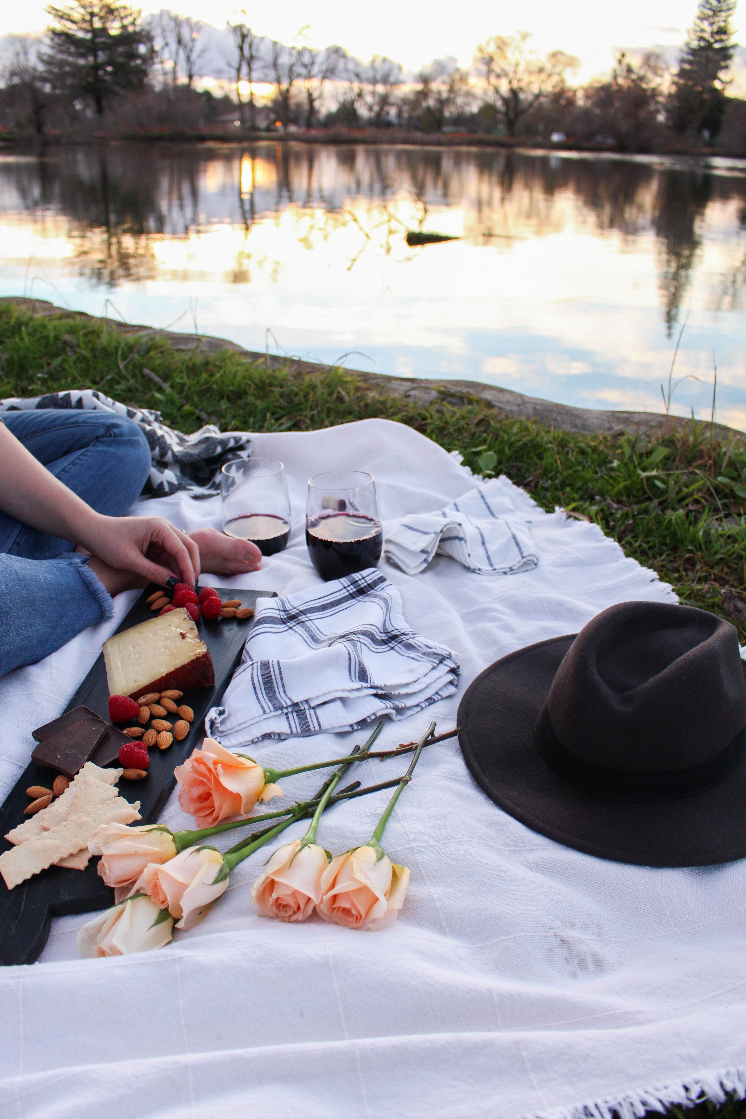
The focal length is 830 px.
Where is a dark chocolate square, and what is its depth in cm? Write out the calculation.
Position in the image: (71, 746)
Endpoints: (39, 764), (108, 724)
Size in the image = √((108 - 39)² + (764 - 724)²) = 80 px
Physical size ≈ 6.1 cm
Distance from the camera = focal length · physical size / size in the image = 830 · 6.1 / 80 = 63.3 cm
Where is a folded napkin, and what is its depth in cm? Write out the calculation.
Position in the image: (331, 664)
Endpoints: (208, 713), (445, 648)
Size in the image = √((445 - 208)² + (713 - 648)²) = 246 px
Physical size ≈ 22.6 cm
Distance from the camera = focal length · physical size / size in the image = 830 · 22.6 / 246 = 76.3 cm
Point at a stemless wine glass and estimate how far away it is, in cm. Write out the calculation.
Position in the image: (342, 523)
Endpoints: (342, 470), (342, 575)
Size in the image = 575 - 470 = 105 px
Physical size ≈ 11.2 cm
Distance from the camera = focal length · physical size / size in the image = 830 · 11.2 / 105 = 88.5 cm
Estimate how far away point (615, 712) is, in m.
0.572
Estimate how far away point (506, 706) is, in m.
0.701
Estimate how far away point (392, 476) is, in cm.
120.6
